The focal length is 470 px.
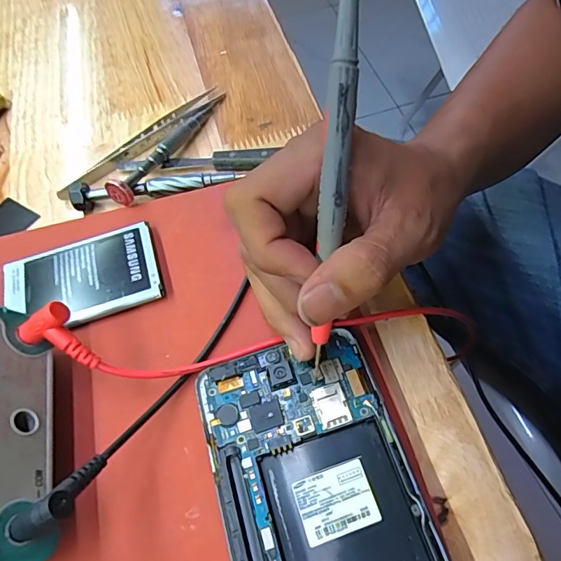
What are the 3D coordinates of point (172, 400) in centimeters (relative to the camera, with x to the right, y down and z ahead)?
(-4.9, 5.5, 21.7)

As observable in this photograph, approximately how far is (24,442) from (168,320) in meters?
0.082

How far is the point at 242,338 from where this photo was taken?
23.2 centimetres

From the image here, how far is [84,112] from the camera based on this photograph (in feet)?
1.184

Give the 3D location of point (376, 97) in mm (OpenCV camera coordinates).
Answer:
(303, -566, 1463)

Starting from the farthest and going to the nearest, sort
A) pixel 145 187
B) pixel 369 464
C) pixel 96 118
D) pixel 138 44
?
pixel 138 44 → pixel 96 118 → pixel 145 187 → pixel 369 464

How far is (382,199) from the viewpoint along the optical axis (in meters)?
0.192

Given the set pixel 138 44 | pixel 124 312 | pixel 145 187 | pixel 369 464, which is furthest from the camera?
pixel 138 44

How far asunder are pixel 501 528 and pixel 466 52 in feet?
3.910

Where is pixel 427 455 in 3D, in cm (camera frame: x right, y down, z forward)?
(6.5, 7.7, 19.8)

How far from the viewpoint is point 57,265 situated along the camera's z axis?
26.3cm

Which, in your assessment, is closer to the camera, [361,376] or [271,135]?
[361,376]

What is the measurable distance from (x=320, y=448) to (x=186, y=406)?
0.209ft

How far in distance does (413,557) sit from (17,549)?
0.141 m

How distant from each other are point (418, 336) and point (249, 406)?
0.091 meters

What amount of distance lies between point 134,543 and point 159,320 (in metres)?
0.102

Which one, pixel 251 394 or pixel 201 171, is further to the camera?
pixel 201 171

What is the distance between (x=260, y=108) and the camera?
34.0cm

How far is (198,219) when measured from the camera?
280 mm

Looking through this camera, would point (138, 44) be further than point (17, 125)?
Yes

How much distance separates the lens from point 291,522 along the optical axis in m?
0.183

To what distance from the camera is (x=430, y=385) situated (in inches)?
8.50

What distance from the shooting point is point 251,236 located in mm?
175
